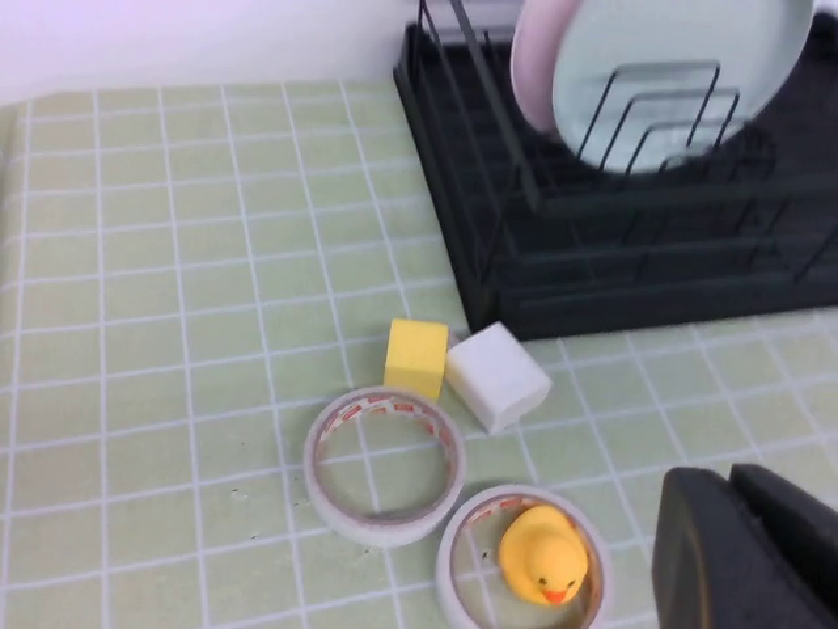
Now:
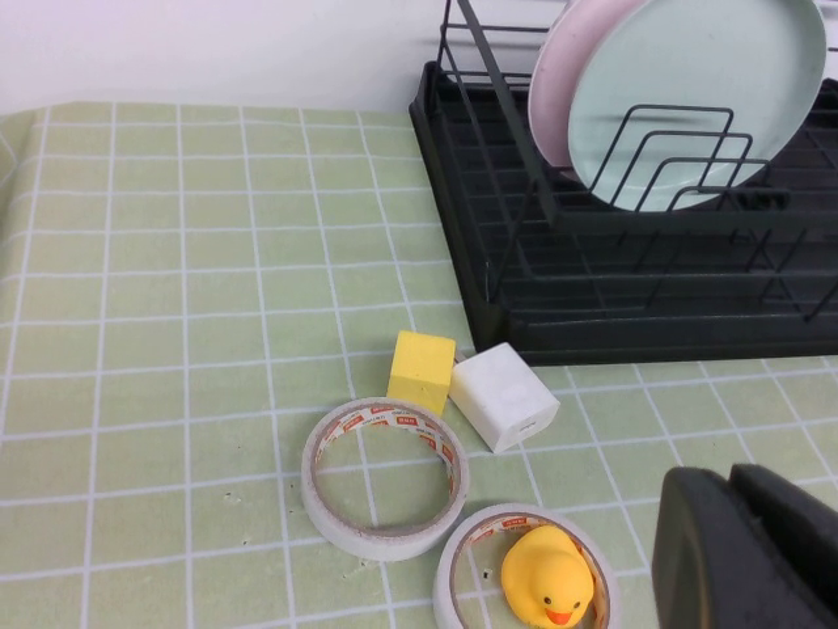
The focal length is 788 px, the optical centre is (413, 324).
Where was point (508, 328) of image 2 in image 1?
[500, 307]
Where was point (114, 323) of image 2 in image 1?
[113, 324]
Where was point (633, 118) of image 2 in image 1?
[618, 78]
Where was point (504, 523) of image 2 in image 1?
[501, 504]
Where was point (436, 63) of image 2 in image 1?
[417, 25]
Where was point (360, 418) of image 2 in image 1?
[359, 408]
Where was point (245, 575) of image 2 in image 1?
[256, 569]
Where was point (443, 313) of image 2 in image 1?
[436, 292]
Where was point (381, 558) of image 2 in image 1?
[385, 545]
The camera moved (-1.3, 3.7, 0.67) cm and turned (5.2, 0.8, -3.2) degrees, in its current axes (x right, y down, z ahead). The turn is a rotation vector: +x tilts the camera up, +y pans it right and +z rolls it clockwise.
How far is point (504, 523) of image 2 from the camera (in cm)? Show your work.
In image 1: (501, 504)
Lens distortion: small
With the camera's turn undone = (501, 504) rotated by (-5.2, -0.8, 3.2) degrees = (480, 585)
Parallax in y = 585 - 523 = 62 px
Pixels from centre = 585 - 324 = 261 px
Depth = (focal length · move down - pixels from centre · move ahead) / parallax = (788 · 3.7 - 261 · 0.67) / 62 = (2915.6 - 174.87) / 62 = 2740.73 / 62 = 44.2 cm
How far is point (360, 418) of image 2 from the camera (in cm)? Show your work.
In image 1: (359, 408)
Lens distortion: small
With the camera's turn undone = (359, 408) rotated by (-5.2, -0.8, 3.2) degrees = (340, 478)
Parallax in y = 478 - 418 = 60 px
Pixels from centre = 478 - 324 = 154 px
Depth = (focal length · move down - pixels from centre · move ahead) / parallax = (788 · 3.7 - 154 · 0.67) / 60 = (2915.6 - 103.18) / 60 = 2812.42 / 60 = 46.9 cm
